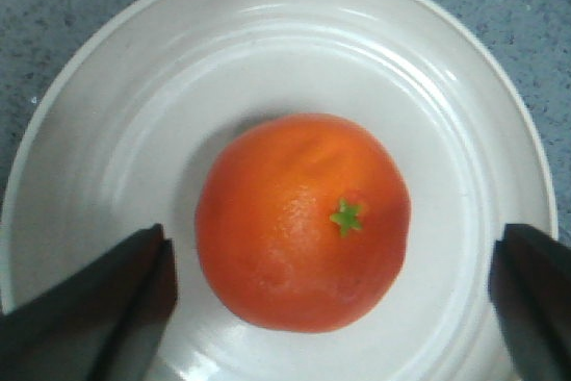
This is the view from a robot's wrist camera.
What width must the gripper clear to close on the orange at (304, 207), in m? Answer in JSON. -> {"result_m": 0.065}
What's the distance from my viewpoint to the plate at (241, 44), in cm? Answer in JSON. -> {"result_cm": 19.8}
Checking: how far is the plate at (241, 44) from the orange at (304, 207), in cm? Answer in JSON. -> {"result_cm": 8.3}
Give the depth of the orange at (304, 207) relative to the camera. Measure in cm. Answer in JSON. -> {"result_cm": 14.3}
